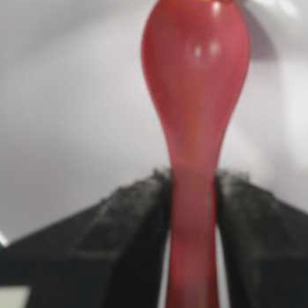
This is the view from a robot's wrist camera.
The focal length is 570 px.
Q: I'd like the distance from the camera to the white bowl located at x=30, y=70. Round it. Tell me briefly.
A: Around 8 inches.
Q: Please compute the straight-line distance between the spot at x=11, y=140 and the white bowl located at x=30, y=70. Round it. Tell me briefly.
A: roughly 1 inch
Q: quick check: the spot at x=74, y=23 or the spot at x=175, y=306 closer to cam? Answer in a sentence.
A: The spot at x=175, y=306 is the nearer one.
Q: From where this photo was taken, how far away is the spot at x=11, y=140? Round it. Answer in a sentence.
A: That's 8 inches.
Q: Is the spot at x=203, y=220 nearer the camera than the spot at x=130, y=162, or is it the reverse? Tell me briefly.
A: the spot at x=203, y=220
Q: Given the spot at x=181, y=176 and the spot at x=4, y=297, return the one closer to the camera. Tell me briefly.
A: The spot at x=4, y=297.
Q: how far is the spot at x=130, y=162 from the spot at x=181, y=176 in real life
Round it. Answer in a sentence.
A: I get 2 inches.
